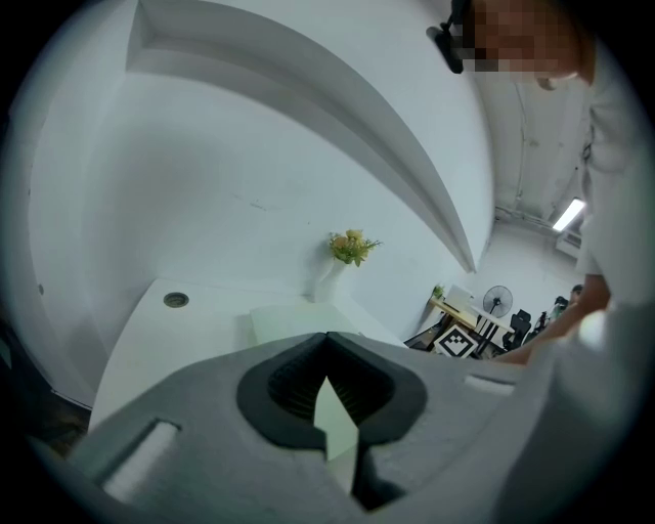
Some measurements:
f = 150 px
closest to cam between point x=401, y=140 and point x=467, y=314? -> point x=401, y=140
Find the real distance, not the image one, between point x=352, y=146 and point x=380, y=291. I need it in inches. -> 31.7
Point x=280, y=236 or point x=416, y=254: which one is farther away from the camera? -> point x=416, y=254
